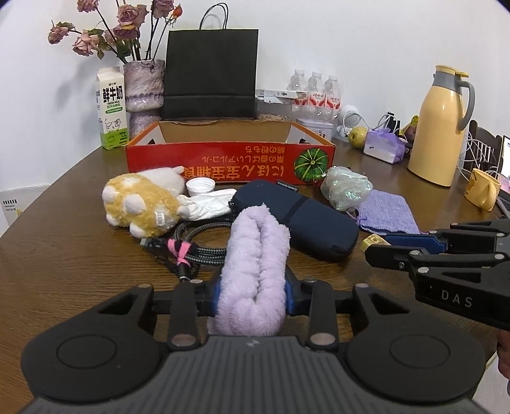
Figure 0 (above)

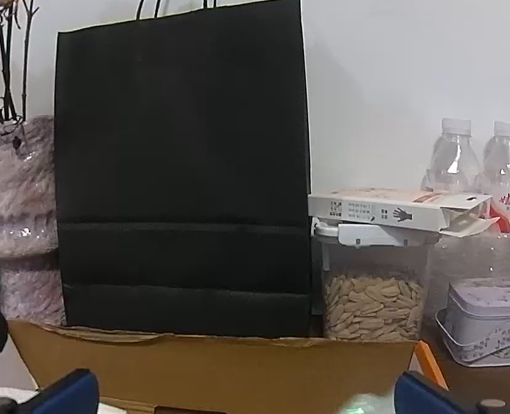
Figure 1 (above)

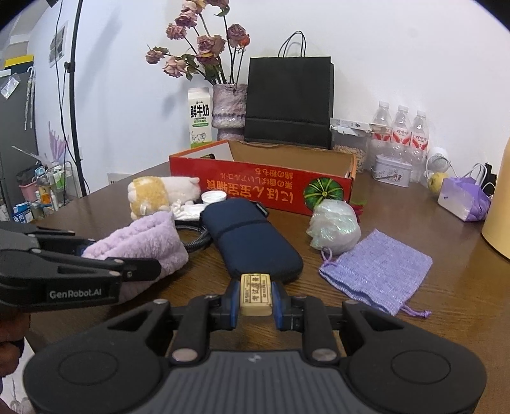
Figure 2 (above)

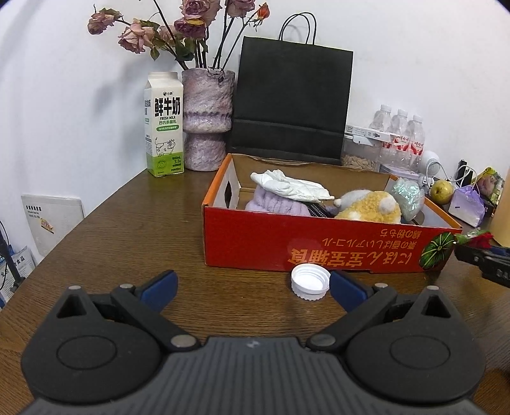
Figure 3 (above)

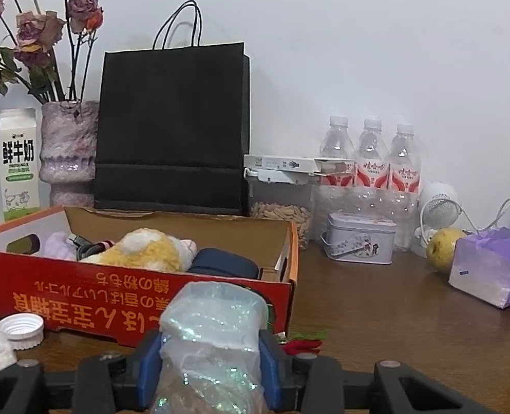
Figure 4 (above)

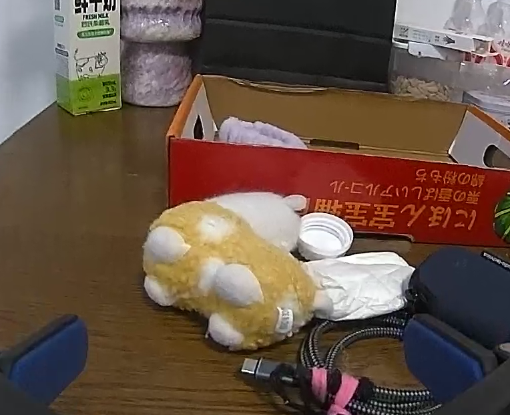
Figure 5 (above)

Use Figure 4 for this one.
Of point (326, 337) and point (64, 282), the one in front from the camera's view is point (64, 282).
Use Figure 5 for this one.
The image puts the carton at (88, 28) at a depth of 22.5 inches.
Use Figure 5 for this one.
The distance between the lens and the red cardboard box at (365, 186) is 13.9 inches.
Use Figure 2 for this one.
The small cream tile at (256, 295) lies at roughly 4.7 inches from the camera.
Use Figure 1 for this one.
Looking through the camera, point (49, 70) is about 20.3 inches away.
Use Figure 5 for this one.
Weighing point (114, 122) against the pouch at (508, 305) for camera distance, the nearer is the pouch at (508, 305).
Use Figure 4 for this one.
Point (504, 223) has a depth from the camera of 25.7 inches.
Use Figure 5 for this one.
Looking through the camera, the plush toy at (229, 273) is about 9.2 inches away.
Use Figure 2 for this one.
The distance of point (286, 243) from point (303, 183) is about 5.1 inches.
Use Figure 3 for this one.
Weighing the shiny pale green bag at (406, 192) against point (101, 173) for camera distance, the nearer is the shiny pale green bag at (406, 192).
